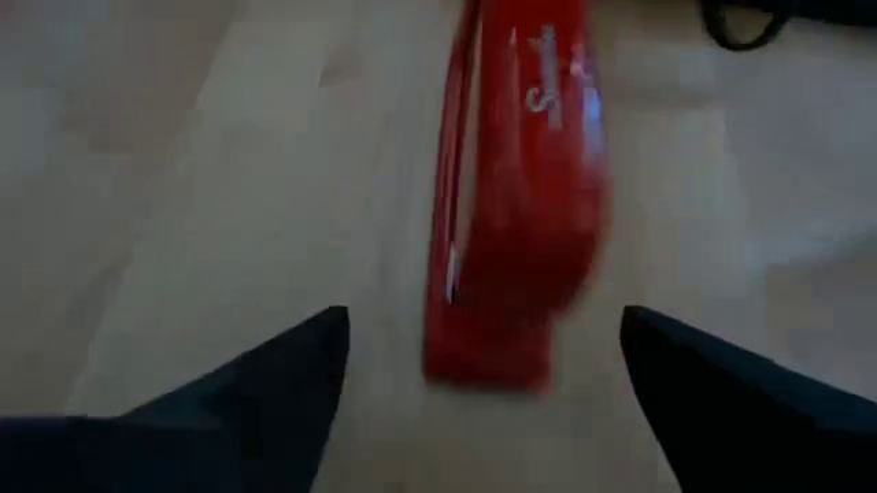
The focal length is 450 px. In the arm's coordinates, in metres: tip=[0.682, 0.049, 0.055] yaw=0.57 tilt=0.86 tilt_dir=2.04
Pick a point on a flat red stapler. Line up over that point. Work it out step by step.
Flat red stapler: pixel (518, 192)
Going straight down, the gripper lands at: (462, 356)
Error right in the image ≈ 0.000 m
Error up in the image ≈ 0.014 m
Image right, in the arm's axes = (cos(yaw), sin(yaw)) = (cos(0.57), sin(0.57)) = (0.842, 0.540)
Image up, in the arm's axes = (-sin(yaw), cos(yaw)) = (-0.540, 0.842)
Move = error right × image right + error up × image up = 0.000 × (0.842, 0.540) + 0.014 × (-0.540, 0.842) = (-0.008, 0.012) m
Goal = tip + move = (0.682, 0.049) + (-0.008, 0.012) = (0.674, 0.061) m
Length of the move = √((-0.008)² + 0.012²) = 0.014 m
Already lined up (within 0.02 m)? 0.014 < 0.02, so yes
